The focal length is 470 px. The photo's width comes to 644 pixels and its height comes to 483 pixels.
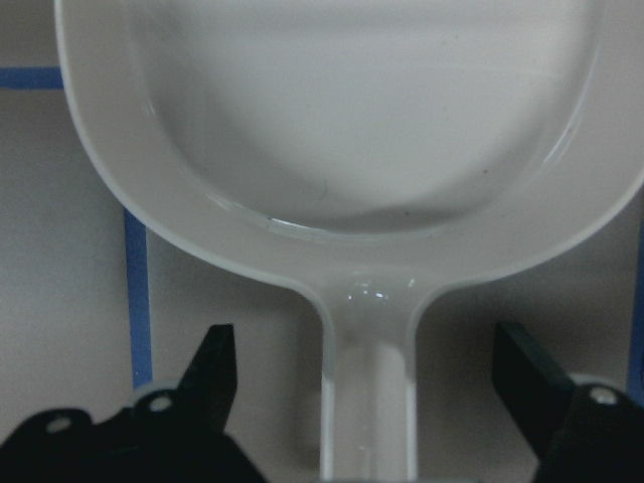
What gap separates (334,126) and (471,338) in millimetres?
112

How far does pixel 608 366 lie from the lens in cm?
21.0

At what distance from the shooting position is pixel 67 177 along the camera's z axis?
211mm

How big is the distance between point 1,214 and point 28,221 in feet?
0.039

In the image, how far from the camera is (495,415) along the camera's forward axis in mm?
209

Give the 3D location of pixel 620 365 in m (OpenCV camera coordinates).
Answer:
(0.133, 0.057, 0.210)

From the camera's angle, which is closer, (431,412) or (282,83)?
(282,83)

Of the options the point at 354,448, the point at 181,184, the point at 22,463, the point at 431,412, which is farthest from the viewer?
the point at 431,412

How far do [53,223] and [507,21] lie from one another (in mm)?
214

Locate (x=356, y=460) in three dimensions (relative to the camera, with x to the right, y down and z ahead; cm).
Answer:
(0.9, 6.4, 13.5)

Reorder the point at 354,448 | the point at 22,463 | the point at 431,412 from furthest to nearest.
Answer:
the point at 431,412 > the point at 354,448 > the point at 22,463

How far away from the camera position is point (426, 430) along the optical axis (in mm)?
210

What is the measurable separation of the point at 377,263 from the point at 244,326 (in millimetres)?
79

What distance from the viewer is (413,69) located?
188 mm

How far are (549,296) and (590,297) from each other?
0.060 feet

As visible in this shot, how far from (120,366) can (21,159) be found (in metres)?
0.104

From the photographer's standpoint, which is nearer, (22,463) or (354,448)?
(22,463)

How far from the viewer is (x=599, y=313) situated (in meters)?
0.210

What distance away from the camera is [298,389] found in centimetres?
21.0

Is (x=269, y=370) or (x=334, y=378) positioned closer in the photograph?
(x=334, y=378)

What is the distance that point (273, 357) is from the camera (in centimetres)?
21.0

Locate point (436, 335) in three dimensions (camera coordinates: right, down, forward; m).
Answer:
(0.049, 0.043, 0.210)

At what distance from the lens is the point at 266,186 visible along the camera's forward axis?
0.633 feet
